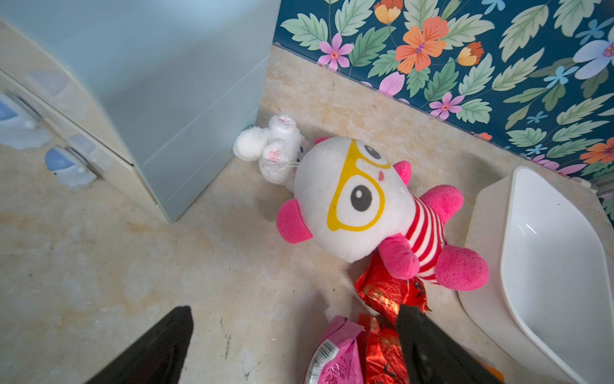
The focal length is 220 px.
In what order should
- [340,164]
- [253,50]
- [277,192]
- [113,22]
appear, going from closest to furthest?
[113,22]
[253,50]
[340,164]
[277,192]

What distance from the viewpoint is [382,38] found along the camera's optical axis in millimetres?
362

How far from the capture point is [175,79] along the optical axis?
10.3cm

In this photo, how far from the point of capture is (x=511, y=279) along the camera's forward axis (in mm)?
330

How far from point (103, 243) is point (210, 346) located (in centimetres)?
12.2

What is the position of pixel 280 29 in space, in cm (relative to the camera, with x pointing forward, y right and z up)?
(36.2, -4.4, 25.2)

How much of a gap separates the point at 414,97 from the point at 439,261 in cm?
33.6

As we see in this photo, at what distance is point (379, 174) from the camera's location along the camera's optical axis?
0.672 ft

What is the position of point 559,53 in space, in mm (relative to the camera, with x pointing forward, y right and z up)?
(356, 393, 202)

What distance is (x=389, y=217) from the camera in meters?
0.200

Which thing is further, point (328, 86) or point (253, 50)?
point (328, 86)

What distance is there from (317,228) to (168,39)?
6.03 inches

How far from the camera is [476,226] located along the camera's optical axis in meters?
0.326

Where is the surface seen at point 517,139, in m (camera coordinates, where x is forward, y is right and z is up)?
(0.500, 0.464, 0.109)

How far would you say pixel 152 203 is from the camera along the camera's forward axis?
158 millimetres

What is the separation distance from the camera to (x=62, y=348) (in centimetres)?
15.2

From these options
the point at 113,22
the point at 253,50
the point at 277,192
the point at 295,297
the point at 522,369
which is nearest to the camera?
the point at 113,22

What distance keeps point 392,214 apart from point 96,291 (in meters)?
0.252

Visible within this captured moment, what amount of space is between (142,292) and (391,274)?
0.216 meters

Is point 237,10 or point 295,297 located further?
point 295,297

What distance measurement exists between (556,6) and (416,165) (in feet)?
0.845

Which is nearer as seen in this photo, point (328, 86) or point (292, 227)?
point (292, 227)

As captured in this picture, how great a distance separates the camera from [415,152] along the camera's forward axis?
372 mm
